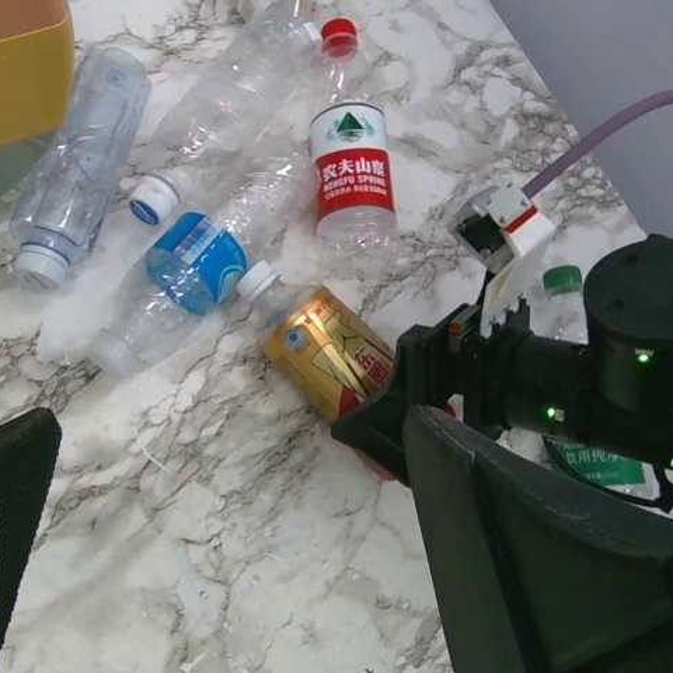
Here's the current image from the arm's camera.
With scissors working down from the picture's top, which of the marble or the white bottle cap @ <152, 196> do they reach first? -> the white bottle cap
Turn the image a quarter turn anticlockwise: which of the marble or the white bottle cap @ <152, 196> is then nearer the left-hand edge? -> the white bottle cap
